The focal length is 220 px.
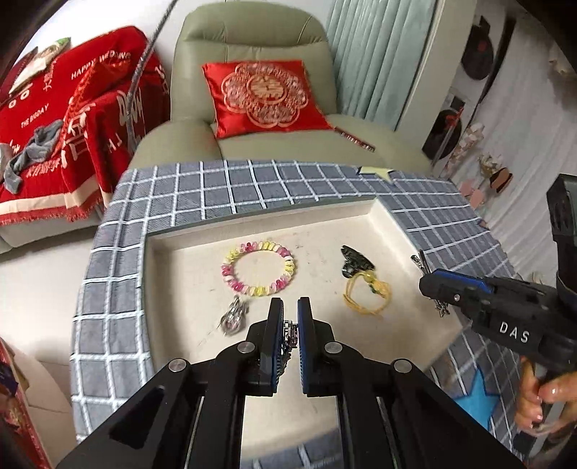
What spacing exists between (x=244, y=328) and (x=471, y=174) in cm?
235.2

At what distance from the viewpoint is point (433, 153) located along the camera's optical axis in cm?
125.0

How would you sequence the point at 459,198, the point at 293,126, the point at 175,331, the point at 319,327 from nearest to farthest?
the point at 319,327
the point at 175,331
the point at 459,198
the point at 293,126

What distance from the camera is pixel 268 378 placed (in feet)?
0.207

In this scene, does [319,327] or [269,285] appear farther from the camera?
[269,285]

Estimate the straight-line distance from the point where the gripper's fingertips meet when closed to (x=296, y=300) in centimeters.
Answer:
7.8

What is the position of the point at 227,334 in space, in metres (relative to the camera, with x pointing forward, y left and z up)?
(0.176, 0.054, -0.075)

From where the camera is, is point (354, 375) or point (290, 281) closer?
point (354, 375)

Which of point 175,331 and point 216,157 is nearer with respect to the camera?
point 175,331

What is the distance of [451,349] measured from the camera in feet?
0.641

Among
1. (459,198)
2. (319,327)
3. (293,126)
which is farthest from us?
(293,126)

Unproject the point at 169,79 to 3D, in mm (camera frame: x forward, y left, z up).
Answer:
(835, 674, 928)

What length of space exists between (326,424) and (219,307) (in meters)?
0.141

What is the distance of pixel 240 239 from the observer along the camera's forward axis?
0.790 ft

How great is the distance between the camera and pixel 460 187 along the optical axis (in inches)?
65.56

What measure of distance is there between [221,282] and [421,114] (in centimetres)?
119.1

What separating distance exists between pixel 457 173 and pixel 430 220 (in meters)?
2.055

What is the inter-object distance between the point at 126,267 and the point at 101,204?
634 mm

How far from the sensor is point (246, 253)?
0.754ft

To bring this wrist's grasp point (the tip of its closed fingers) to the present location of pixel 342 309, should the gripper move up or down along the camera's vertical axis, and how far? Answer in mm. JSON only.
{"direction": "down", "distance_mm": 27}

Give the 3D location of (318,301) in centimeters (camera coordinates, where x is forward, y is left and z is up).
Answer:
(21.0, -2.7, -5.3)

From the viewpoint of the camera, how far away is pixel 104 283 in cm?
17.4

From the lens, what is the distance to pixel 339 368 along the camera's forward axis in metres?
0.065

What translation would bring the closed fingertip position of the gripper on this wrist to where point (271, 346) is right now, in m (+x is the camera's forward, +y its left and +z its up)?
(-0.055, 0.007, -0.002)

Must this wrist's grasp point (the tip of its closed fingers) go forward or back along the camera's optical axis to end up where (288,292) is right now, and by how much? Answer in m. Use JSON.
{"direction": "forward", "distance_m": 0.080}

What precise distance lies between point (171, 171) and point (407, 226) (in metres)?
0.384

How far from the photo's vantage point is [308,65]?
76.2cm
